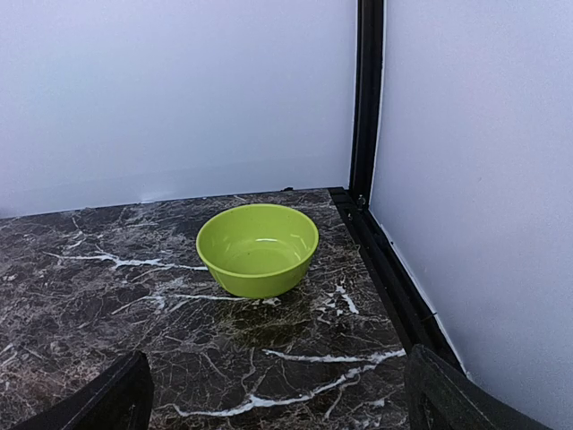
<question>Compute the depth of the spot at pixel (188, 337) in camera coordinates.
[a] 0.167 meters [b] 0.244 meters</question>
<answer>[b] 0.244 meters</answer>
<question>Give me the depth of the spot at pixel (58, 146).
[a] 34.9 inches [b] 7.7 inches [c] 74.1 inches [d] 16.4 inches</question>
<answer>[d] 16.4 inches</answer>
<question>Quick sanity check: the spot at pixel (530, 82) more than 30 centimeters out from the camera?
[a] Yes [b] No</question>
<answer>[b] No</answer>
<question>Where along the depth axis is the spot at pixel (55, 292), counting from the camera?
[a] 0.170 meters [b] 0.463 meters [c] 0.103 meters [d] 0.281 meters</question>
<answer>[d] 0.281 meters</answer>
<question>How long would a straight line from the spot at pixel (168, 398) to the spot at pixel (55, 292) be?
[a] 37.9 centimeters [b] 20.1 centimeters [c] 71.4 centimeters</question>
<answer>[b] 20.1 centimeters</answer>
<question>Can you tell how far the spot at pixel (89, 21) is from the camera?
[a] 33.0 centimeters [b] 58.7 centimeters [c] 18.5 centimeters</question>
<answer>[a] 33.0 centimeters</answer>
